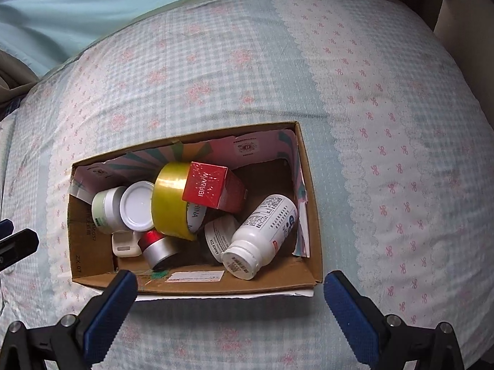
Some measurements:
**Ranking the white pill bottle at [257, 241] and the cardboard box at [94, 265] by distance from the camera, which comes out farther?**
the cardboard box

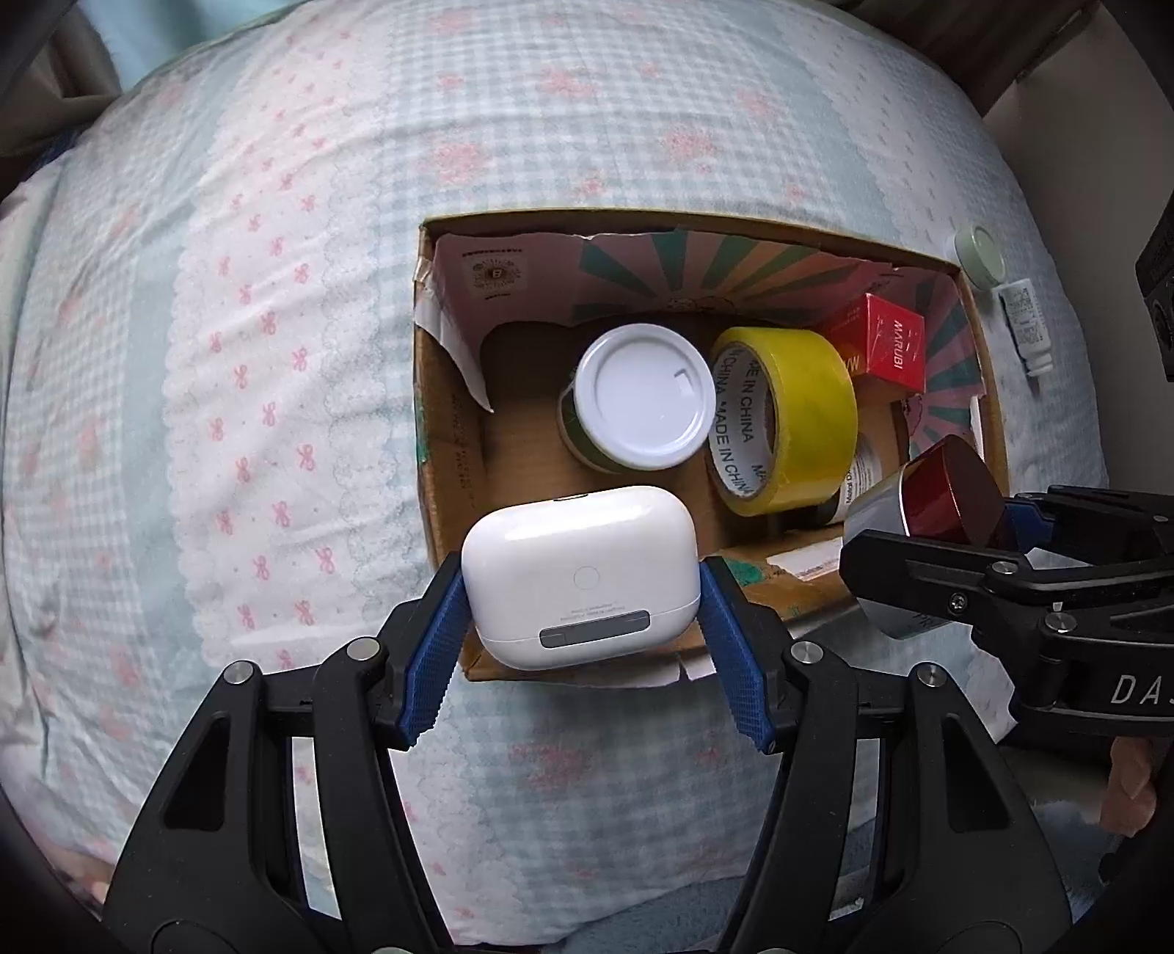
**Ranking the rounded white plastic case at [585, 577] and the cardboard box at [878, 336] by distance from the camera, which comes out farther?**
the cardboard box

